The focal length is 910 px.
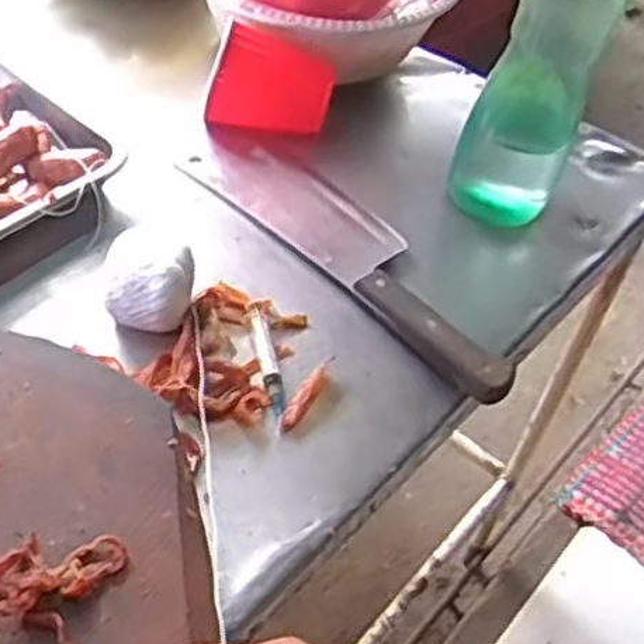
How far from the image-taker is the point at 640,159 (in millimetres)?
908

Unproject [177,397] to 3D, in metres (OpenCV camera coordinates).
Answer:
(-0.100, 0.052, 0.621)

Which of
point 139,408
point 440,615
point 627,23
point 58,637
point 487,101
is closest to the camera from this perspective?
point 58,637

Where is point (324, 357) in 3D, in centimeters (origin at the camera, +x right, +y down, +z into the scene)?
(0.0, 2.6, 68.1)

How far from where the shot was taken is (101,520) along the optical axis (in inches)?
18.47

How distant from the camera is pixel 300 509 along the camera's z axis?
0.597 meters

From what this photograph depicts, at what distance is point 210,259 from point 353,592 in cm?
73.7

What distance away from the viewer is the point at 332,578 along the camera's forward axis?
52.88 inches

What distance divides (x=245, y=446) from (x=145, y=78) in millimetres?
567

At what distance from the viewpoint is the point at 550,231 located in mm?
811

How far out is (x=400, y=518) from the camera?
1451mm

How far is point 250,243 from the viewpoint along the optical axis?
761 millimetres

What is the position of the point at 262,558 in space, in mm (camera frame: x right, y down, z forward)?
(-39, 148, 574)

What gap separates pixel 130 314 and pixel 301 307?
148 millimetres

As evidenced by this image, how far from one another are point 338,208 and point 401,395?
193 mm

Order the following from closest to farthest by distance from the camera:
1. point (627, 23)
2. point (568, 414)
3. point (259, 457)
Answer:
point (259, 457)
point (568, 414)
point (627, 23)

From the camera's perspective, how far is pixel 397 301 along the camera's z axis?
27.50 inches

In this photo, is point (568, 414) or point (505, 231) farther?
point (568, 414)

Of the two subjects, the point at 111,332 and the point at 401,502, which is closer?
the point at 111,332

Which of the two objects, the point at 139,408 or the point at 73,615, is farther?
the point at 139,408

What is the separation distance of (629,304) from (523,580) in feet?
2.241

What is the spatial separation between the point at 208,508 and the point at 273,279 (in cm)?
22.1

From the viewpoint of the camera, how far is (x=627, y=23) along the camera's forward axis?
8.008ft
